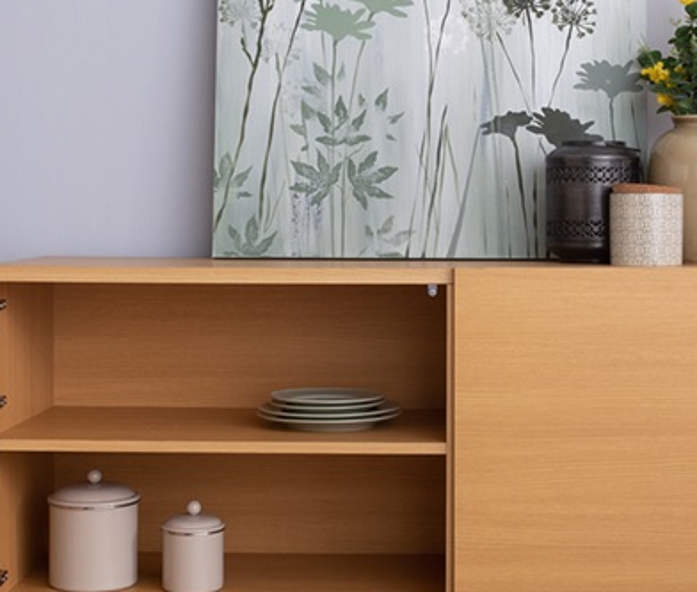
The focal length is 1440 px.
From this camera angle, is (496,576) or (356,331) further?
(356,331)

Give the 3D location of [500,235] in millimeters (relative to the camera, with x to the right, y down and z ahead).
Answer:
(294, -117, 2768)

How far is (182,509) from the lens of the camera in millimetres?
2888

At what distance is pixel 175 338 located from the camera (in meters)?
2.85

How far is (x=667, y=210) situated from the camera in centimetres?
241

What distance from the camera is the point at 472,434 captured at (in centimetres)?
239

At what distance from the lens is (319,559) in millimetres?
2805

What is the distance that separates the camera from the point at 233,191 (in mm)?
2786

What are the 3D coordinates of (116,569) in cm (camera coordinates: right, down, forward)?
(-41, 49, 260)

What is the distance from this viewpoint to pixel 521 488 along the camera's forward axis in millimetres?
2387

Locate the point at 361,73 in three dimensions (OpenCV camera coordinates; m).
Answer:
(0.03, -0.43, 2.77)

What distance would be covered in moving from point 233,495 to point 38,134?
81 cm

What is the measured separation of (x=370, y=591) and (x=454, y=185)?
782 mm

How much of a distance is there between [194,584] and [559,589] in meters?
0.64

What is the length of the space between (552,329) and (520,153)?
52 centimetres

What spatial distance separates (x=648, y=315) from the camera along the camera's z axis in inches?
92.7

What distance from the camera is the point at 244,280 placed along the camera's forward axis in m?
2.41

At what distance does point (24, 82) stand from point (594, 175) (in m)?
1.15

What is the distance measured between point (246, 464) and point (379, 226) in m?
0.55

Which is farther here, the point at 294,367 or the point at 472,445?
the point at 294,367
